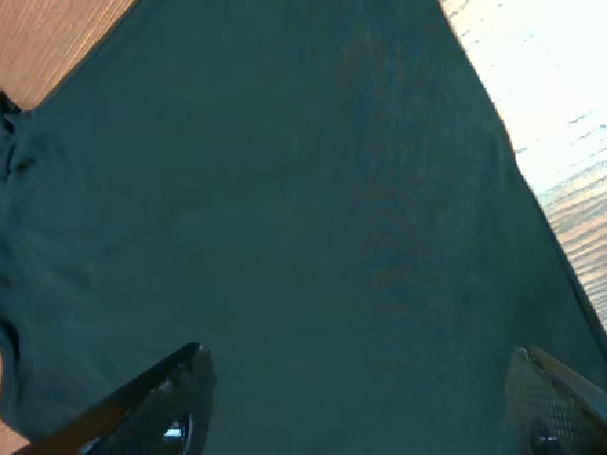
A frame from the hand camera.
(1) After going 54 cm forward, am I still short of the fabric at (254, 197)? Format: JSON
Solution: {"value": false}
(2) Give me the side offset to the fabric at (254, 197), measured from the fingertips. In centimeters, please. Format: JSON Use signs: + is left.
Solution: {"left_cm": 7.7}
